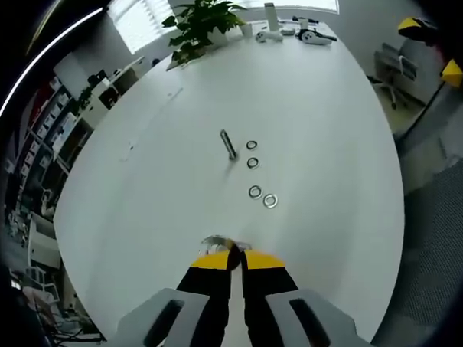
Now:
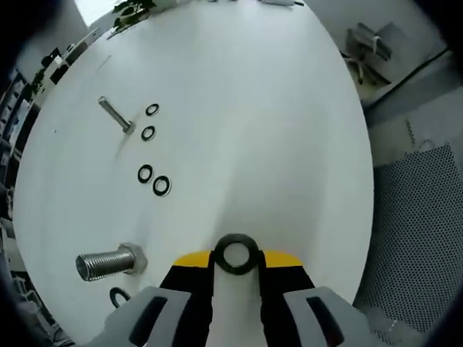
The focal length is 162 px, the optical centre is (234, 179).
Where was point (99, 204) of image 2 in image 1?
[207, 214]
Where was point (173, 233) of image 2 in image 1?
[279, 232]
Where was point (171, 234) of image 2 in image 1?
[277, 233]
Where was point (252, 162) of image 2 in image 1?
[329, 185]
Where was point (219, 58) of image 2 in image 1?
[292, 107]
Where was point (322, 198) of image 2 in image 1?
[370, 207]
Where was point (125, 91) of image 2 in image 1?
[217, 126]
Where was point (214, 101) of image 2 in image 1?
[299, 143]
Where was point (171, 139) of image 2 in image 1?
[273, 169]
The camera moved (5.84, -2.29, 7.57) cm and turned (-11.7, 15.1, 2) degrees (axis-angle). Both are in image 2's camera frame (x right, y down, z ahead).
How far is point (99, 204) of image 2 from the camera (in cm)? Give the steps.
In image 1: (207, 214)
Lens distortion: too large to triangulate
Depth by eye ≈ 13.6 cm
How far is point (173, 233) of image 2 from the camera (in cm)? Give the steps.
In image 1: (279, 232)
Lens distortion: too large to triangulate
Depth by eye ≈ 12.9 cm
